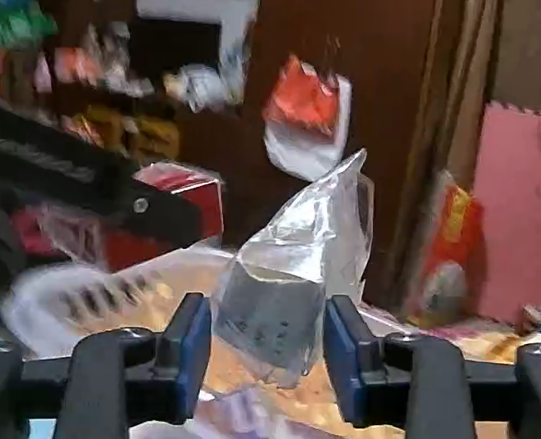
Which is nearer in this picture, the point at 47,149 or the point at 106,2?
the point at 47,149

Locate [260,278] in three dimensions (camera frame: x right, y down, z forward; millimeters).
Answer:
(-2, 13, 136)

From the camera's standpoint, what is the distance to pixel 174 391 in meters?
0.100

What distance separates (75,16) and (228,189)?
1.347 metres

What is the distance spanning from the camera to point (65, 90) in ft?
10.071

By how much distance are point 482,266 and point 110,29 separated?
7.644 ft

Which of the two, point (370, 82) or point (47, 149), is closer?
point (47, 149)

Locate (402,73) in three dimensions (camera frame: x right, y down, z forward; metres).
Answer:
(0.515, -0.566, 2.310)

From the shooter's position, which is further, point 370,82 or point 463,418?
point 370,82

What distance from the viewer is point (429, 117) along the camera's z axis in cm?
241.3

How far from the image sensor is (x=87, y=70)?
3039 millimetres

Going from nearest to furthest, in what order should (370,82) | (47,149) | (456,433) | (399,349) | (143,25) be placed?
(456,433)
(399,349)
(47,149)
(370,82)
(143,25)

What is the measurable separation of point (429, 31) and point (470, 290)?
115.0cm

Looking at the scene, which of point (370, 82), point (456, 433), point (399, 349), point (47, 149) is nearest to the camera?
point (456, 433)

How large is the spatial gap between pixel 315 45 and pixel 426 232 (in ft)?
2.960

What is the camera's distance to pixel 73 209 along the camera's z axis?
17.0 centimetres

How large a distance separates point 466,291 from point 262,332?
261.5 cm

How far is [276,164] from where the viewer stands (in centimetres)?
256.7

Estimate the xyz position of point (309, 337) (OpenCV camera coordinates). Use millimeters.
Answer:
(9, 26, 135)

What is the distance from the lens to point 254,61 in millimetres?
2579

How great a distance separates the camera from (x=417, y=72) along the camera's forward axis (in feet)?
7.481

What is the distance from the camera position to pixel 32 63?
9.845 feet

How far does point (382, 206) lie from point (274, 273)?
2.338 meters
